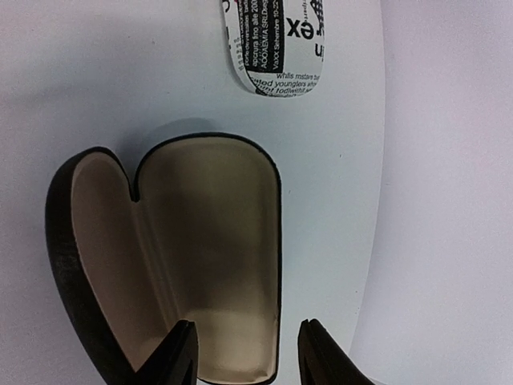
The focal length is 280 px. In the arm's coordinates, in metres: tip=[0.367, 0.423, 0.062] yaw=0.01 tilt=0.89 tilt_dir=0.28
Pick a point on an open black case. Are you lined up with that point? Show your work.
Open black case: at (208, 241)
Where the gripper would land if lowered straight down: (172, 287)
Offset right in the picture ≈ 0.014 m
Offset up in the picture ≈ 0.024 m
Picture right, in the arm's axes = (cos(yaw), sin(yaw)) = (cos(0.01), sin(0.01)) = (1.000, 0.010)
Picture up, in the arm's axes = (-sin(yaw), cos(yaw)) = (-0.010, 1.000)
Move = offset right × picture right + offset up × picture up = 0.014 × (1.000, 0.010) + 0.024 × (-0.010, 1.000) = (0.014, 0.024) m
New position = tip + move = (0.367, 0.423) + (0.014, 0.024) = (0.381, 0.447) m
Distance to move = √(0.014² + 0.024²) = 0.028 m
Lined up (within 0.02 m)? 0.028 ≥ 0.02, so no
